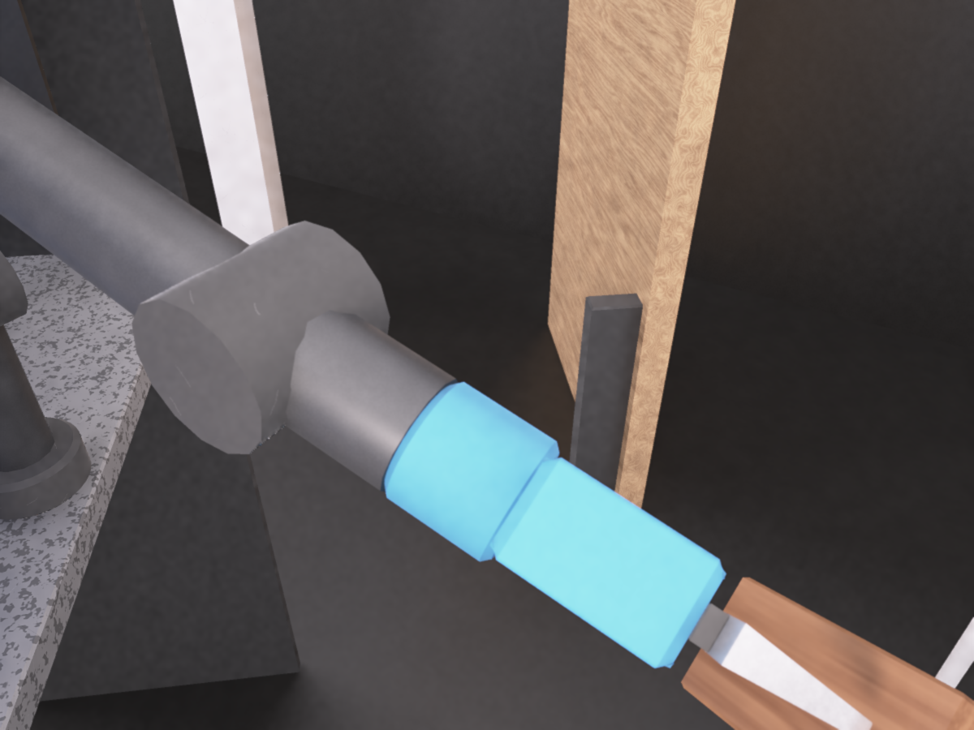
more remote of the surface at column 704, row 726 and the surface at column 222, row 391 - the surface at column 704, row 726
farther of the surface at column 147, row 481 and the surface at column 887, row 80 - the surface at column 887, row 80
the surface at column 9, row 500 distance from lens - 22 inches
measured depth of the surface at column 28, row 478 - 22 inches
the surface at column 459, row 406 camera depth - 10 inches
